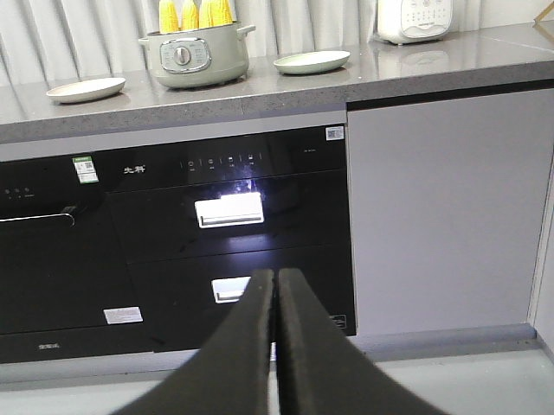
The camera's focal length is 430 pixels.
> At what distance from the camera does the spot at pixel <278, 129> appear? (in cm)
About 98.2 centimetres.
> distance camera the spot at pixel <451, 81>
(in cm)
The depth is 89.8 centimetres.
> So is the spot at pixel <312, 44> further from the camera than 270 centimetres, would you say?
no
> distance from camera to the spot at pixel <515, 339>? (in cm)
Roughly 123.0 centimetres.
